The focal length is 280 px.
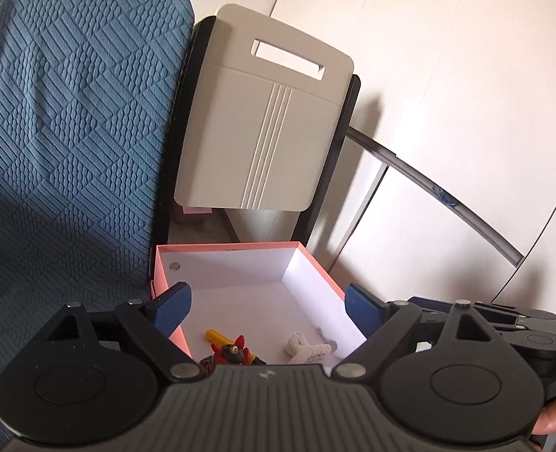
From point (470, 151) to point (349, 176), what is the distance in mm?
308

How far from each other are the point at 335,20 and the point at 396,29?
29.1 cm

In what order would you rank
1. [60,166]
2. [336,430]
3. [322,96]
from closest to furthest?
[336,430] → [60,166] → [322,96]

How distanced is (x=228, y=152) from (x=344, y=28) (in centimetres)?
63.9

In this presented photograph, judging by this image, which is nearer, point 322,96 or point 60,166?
point 60,166

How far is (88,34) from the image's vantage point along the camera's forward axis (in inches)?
9.90

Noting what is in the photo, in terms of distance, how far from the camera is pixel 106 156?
1.162 feet

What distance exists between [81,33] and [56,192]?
24.5cm

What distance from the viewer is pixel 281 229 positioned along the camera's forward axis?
98.3cm

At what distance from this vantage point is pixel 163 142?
0.380m

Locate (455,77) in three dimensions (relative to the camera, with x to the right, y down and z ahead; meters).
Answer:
(0.372, -0.303, 0.436)

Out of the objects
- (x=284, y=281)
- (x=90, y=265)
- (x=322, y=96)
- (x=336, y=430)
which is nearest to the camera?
(x=336, y=430)

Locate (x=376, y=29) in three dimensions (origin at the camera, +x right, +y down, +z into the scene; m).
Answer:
(0.278, -0.540, 0.602)

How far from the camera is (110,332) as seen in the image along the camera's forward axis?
8.0cm

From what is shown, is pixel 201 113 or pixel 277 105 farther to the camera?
pixel 277 105

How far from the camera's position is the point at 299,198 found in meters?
0.578

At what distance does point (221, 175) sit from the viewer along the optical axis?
461 mm

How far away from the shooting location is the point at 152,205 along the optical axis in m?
0.420

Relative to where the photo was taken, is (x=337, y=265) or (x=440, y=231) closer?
(x=440, y=231)

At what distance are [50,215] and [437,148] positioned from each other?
72.6 cm

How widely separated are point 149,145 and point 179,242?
919 mm

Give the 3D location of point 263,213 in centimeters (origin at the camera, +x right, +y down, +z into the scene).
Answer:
(-5.7, -4.8, 111.2)

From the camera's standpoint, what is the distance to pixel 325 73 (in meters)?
0.462
